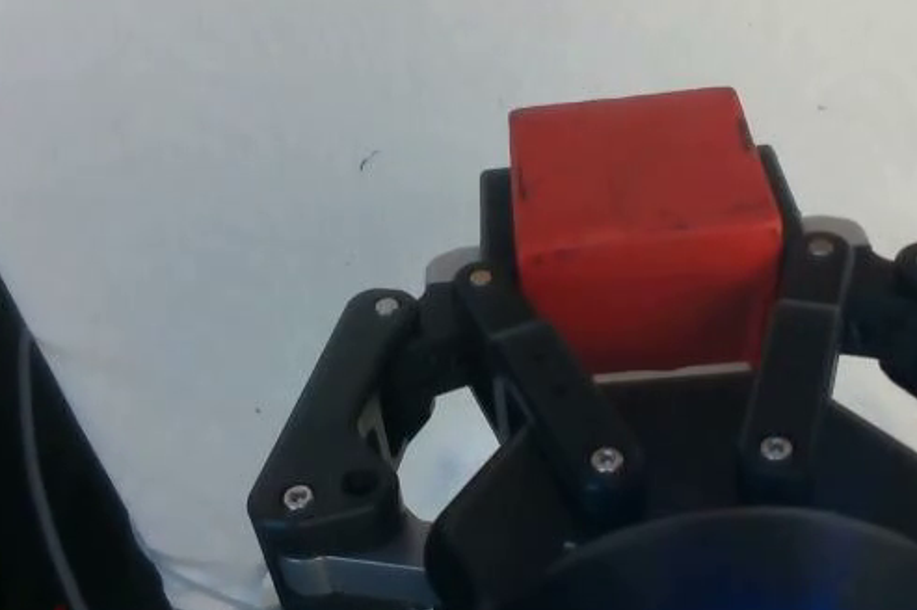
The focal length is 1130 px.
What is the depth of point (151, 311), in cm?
66.6
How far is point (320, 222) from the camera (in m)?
0.614
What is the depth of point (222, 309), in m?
0.663
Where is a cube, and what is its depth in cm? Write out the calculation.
Position in the image: (642, 231)
Endpoints: (516, 246), (781, 224)
Size in pixels = √((781 - 516)² + (246 - 224)²) = 266 px
Physical size ≈ 4.1 cm
Distance = focal length · physical size / size in pixels = 1130 · 4.1 / 266 = 17.4 cm
